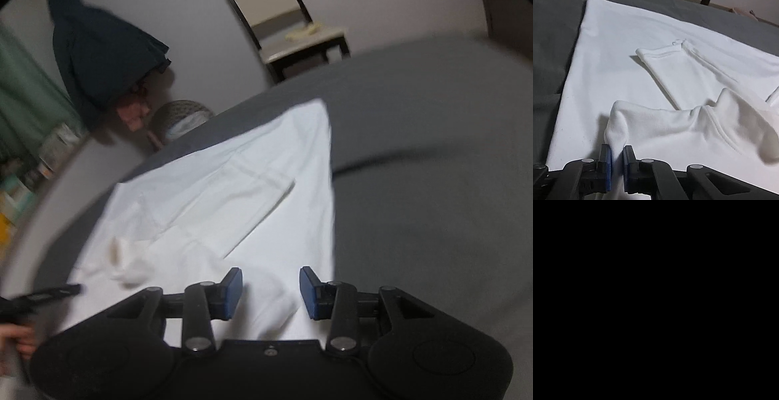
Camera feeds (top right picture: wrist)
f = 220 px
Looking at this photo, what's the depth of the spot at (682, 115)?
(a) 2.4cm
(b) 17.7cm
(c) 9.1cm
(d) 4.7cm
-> b
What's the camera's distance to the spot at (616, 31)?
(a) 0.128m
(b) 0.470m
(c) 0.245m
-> c
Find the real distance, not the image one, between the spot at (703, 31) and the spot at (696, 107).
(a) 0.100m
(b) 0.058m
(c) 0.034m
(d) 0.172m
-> d
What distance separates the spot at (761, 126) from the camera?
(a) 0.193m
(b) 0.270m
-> a
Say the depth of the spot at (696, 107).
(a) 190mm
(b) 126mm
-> a
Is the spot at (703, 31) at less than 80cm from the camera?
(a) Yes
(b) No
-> a
